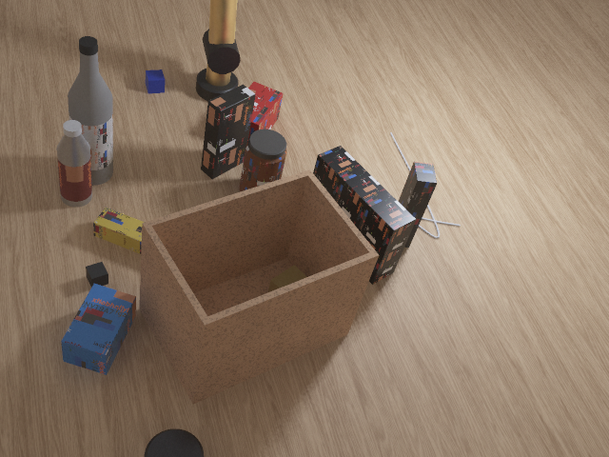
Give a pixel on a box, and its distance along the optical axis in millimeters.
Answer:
(366, 208), 1340 millimeters

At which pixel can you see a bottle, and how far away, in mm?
(74, 166), 1335 mm

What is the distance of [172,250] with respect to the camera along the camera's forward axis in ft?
3.948

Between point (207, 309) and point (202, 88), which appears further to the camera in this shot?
point (202, 88)

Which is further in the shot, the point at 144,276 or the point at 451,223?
the point at 451,223

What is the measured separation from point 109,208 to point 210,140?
23.2 cm

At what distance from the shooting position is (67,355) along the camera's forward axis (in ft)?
3.885

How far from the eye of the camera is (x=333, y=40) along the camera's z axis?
1919 millimetres

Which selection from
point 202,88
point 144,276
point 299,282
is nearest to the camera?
point 299,282

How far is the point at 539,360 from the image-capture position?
1.370 meters

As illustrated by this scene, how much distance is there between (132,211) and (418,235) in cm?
55.8

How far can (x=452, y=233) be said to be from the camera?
60.74 inches

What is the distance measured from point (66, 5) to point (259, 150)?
0.747 metres

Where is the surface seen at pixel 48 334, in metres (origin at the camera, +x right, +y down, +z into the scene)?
(-0.412, 0.171, 1.228)

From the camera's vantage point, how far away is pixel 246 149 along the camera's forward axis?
1.426 m

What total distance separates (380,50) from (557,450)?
3.536ft

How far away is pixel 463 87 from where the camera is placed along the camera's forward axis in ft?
6.191

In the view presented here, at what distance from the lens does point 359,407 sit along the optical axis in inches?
48.90

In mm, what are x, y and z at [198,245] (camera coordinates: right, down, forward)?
(-171, 27, 1231)
